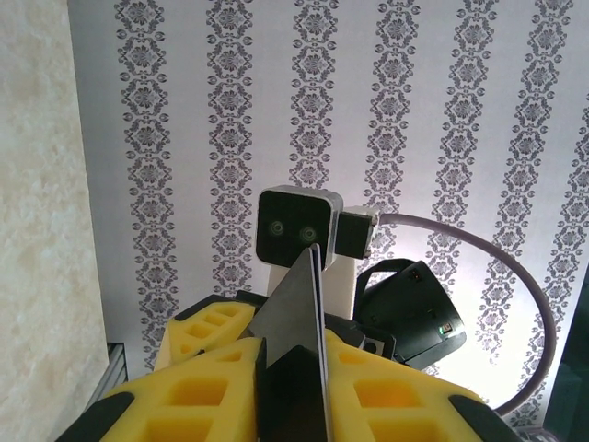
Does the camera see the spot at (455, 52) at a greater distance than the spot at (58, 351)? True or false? True
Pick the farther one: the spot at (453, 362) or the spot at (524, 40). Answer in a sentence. Given the spot at (453, 362) and the spot at (524, 40), the farther one from the lens is the spot at (453, 362).
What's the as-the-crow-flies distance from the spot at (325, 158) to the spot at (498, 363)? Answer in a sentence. The distance from the spot at (325, 158) to the spot at (498, 363) is 61.2 cm.
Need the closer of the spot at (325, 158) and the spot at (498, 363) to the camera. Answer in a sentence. Looking at the spot at (325, 158) and the spot at (498, 363), what sits nearer the lens is the spot at (325, 158).
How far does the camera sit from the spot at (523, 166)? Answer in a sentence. The distance between the lens and the spot at (523, 166) is 67.5 cm.
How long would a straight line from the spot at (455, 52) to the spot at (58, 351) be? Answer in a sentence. Between the spot at (455, 52) and the spot at (58, 351), the distance is 73.3 cm.
